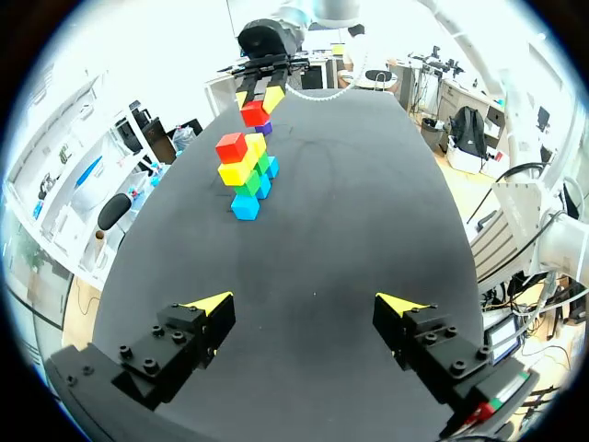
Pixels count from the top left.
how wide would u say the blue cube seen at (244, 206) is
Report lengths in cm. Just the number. 4.2
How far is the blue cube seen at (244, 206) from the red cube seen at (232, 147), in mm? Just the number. 88
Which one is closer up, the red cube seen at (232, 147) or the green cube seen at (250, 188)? red cube
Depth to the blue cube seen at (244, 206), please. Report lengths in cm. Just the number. 27.0
